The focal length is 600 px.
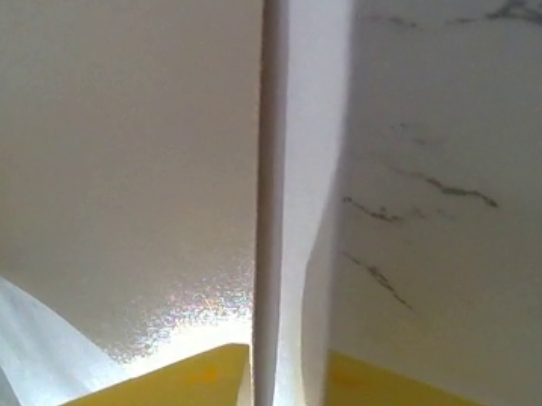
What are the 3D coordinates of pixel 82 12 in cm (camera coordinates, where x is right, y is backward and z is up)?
(-3.1, -9.4, 3.1)

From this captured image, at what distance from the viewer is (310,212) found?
87mm

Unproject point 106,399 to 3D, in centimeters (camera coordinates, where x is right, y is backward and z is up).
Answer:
(-2.0, -7.5, -2.4)

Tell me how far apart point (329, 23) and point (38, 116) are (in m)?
0.076

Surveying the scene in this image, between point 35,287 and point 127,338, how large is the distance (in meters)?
0.039

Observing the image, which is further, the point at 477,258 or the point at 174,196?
the point at 174,196

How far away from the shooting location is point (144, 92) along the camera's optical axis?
0.311 feet

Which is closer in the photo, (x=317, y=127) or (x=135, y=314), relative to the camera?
(x=317, y=127)

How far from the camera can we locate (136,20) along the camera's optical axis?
0.286 ft

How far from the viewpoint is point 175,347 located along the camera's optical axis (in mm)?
137

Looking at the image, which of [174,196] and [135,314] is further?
[135,314]

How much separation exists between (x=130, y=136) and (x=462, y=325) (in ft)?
0.203

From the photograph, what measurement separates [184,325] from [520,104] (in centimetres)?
8.9

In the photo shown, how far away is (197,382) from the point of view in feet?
0.263

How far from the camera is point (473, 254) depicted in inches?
2.89

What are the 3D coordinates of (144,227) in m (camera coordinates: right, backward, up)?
(-0.025, -0.117, -0.005)

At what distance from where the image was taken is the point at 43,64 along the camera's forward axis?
0.357 feet

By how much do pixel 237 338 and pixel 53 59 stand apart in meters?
0.063

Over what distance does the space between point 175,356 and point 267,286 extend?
0.153 ft

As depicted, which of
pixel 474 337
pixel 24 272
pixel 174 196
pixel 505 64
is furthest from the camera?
pixel 24 272

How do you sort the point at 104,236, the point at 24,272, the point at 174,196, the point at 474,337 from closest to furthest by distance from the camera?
the point at 474,337
the point at 174,196
the point at 104,236
the point at 24,272

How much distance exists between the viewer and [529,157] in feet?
0.204

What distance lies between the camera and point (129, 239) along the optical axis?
12.4 centimetres
